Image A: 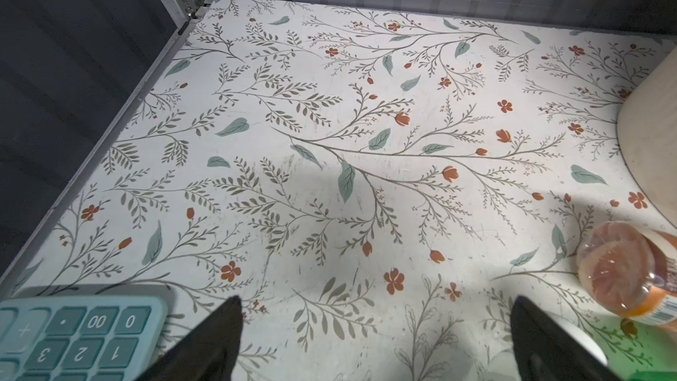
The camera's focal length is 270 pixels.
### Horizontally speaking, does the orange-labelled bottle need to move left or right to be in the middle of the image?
left

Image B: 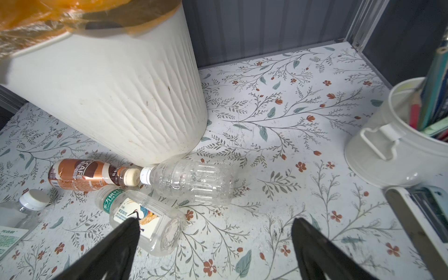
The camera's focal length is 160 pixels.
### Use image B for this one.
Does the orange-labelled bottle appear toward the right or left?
left

